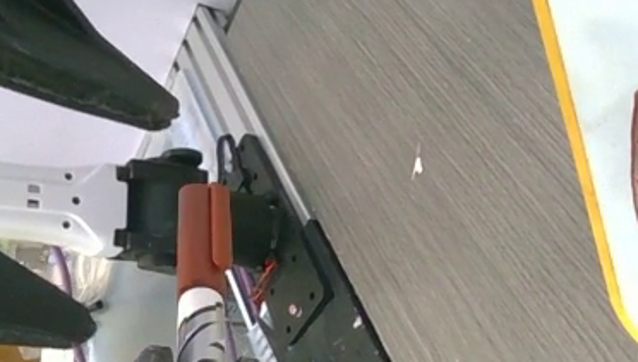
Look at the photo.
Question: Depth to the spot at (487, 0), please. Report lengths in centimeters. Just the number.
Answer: 47.6

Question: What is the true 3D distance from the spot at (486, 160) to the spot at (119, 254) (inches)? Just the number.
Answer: 10.2

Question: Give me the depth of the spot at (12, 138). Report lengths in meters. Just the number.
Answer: 0.836

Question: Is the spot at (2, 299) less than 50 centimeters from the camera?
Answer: yep

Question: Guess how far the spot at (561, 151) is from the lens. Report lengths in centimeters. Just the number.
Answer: 41.5

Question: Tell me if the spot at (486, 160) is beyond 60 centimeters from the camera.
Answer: nope

